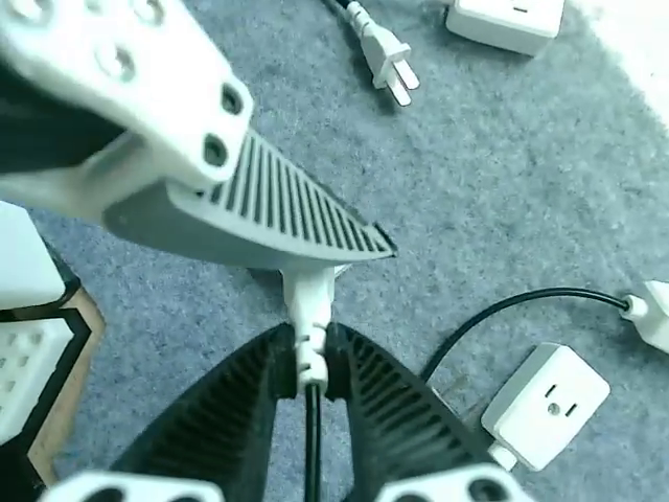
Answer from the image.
Input: Find the distance between the surface at 301,283 and the camera. (Unit: centimetres)
Output: approx. 13.5 cm
Input: how much deeper in the frame is the surface at 137,315 than the surface at 189,196
(Unit: centimetres)
Output: approx. 12.1 cm
Input: In terms of distance from the camera, does the surface at 56,73 exceed the white two-prong plug seen at 307,298?
Output: no
Input: between the surface at 650,229 and the surface at 575,380 which is further from camera
Output: the surface at 650,229
Input: Not the pixel distance, the real one: how far is the white two-prong plug seen at 307,298 from the surface at 189,196? (Unit: centimetres)
Output: approx. 5.4 cm
Input: If I'm looking through this camera, how far away is the surface at 285,46? (Unit: centimetres)
Output: approx. 22.8 cm
